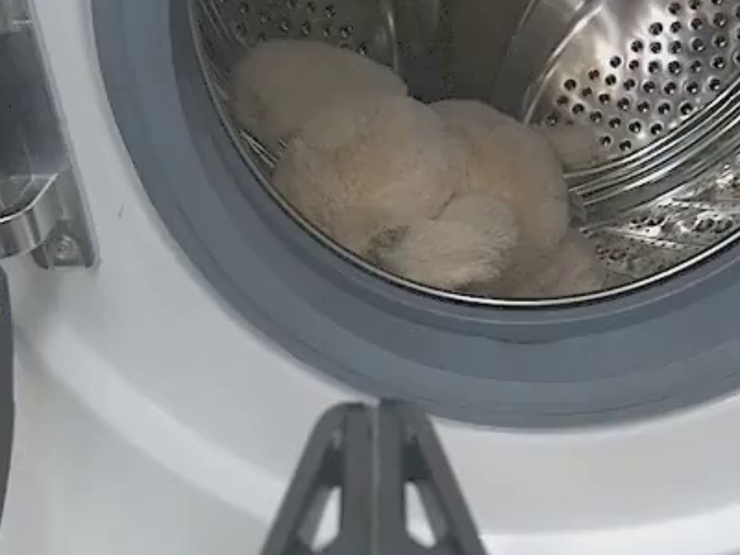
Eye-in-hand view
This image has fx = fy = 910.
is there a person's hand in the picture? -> no, there's no hand in the picture.
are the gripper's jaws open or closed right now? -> closed
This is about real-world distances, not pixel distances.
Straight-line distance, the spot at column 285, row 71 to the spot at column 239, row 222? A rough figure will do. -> about 0.23 meters
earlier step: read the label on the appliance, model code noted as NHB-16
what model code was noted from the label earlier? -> the model code noted was NHB-16.
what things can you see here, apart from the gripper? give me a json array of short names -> ["washing machine", "metal drum", "grey rubber door seal", "fluffy cream plush toy", "door hinge"]
